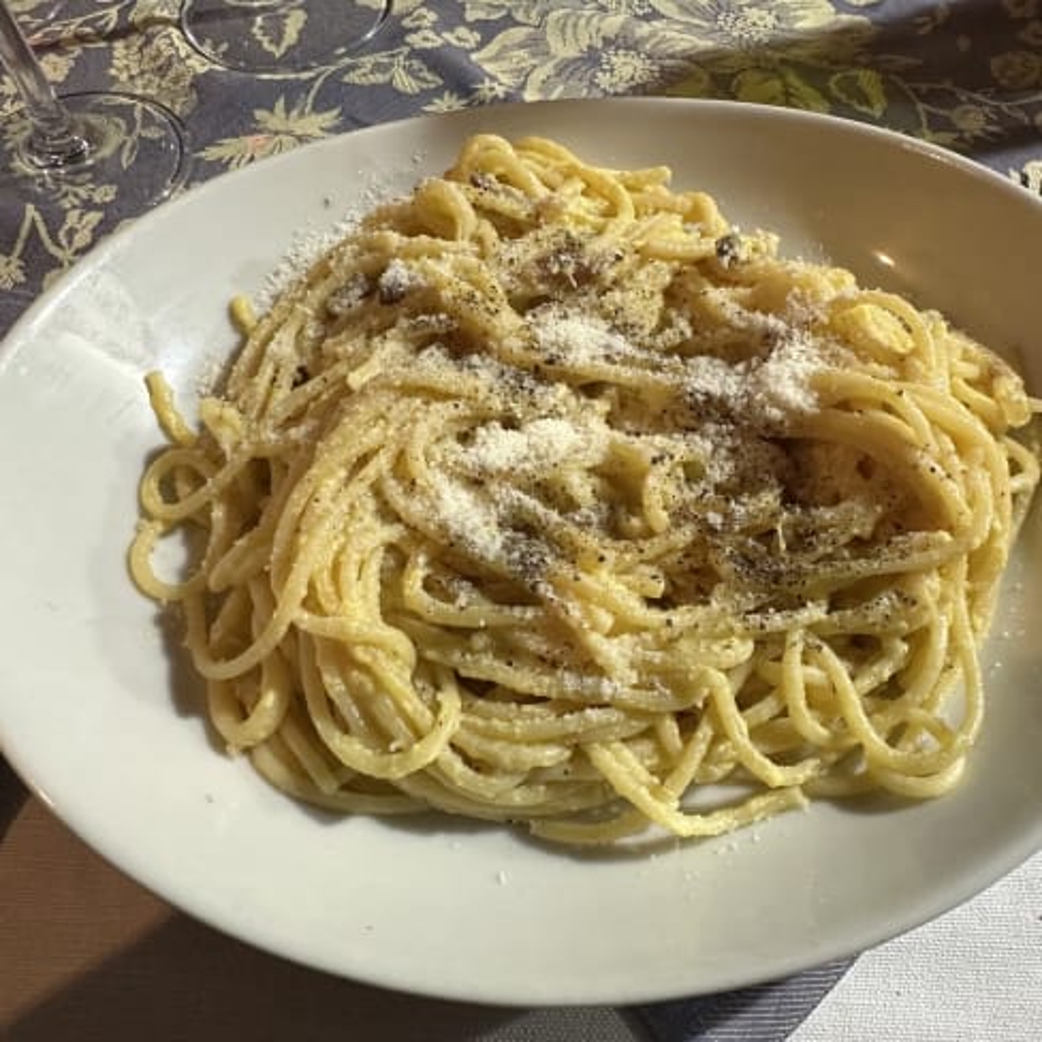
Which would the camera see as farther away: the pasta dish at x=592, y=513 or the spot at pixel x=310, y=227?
The spot at pixel x=310, y=227
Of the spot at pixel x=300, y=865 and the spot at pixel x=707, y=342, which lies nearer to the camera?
The spot at pixel x=300, y=865
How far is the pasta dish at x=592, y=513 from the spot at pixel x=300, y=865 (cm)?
10.7 centimeters
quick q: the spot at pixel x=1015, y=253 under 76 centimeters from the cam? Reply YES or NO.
YES
